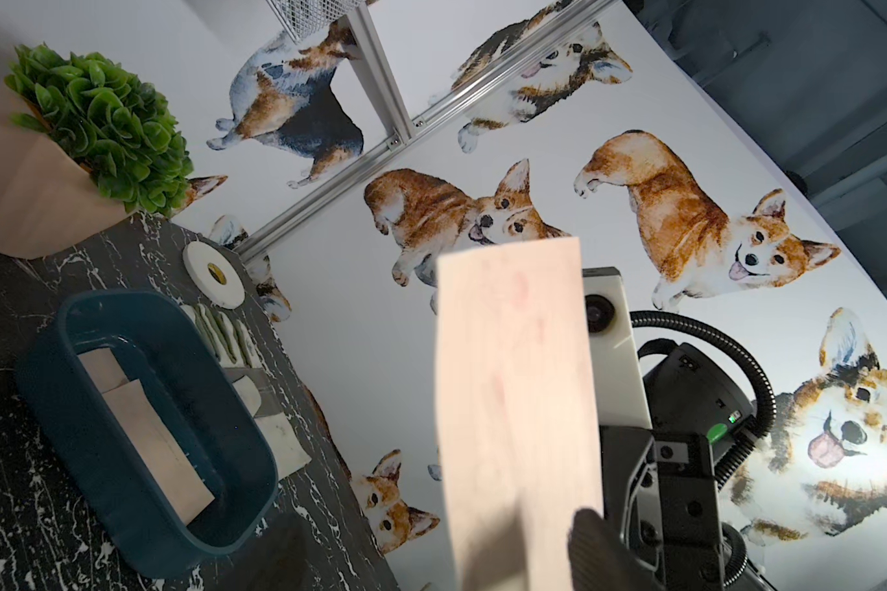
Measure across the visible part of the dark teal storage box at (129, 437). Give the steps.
Actual span ≈ 15.6 cm
Opposite edges: (72, 474), (225, 377)
Span in pixels = sqrt((225 - 72)^2 + (474 - 377)^2) = 181 px
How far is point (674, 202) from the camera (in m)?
0.811
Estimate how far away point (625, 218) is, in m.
0.821
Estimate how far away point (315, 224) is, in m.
0.922
